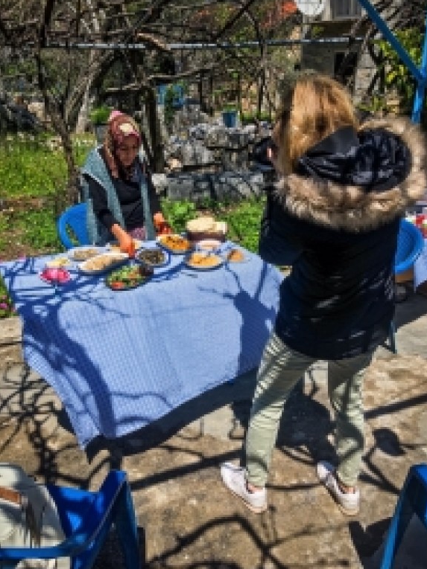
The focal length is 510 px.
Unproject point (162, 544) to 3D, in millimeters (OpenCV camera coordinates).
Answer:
(-220, 1131, 2207)

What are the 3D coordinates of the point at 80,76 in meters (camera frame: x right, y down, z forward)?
(-1.65, -2.59, 6.33)

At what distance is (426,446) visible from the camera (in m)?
2.72

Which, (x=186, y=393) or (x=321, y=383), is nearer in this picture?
(x=186, y=393)

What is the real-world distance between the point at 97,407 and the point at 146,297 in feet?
1.81

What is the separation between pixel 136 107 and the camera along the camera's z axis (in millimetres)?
6840

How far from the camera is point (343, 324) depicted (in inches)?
72.9

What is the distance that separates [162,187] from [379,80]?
382cm

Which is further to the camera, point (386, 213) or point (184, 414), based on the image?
point (184, 414)

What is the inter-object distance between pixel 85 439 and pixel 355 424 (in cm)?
120

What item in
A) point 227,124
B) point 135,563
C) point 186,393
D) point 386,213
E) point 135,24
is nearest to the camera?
point 386,213

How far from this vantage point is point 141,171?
3360 millimetres

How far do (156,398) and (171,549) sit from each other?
652 millimetres

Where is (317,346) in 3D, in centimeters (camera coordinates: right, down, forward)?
(39, 23, 189)

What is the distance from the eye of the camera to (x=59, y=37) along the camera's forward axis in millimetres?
4520

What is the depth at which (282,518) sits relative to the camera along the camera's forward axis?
2327 mm

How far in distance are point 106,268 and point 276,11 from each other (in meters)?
7.67

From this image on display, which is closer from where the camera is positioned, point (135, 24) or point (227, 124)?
point (135, 24)

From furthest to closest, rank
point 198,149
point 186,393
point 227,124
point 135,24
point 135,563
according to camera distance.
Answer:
1. point 227,124
2. point 198,149
3. point 135,24
4. point 186,393
5. point 135,563

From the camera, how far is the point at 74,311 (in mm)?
2278

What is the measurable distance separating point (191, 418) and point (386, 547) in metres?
1.41

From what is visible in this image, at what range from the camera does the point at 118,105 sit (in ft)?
23.0

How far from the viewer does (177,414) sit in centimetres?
303
